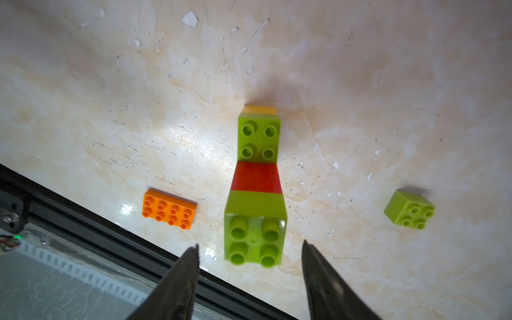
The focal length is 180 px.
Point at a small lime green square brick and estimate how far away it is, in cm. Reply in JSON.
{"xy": [409, 209], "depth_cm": 19.1}
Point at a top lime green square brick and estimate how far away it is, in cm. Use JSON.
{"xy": [255, 238], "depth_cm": 9.1}
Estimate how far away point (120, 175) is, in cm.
21.8
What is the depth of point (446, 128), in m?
0.180
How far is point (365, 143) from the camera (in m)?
0.190
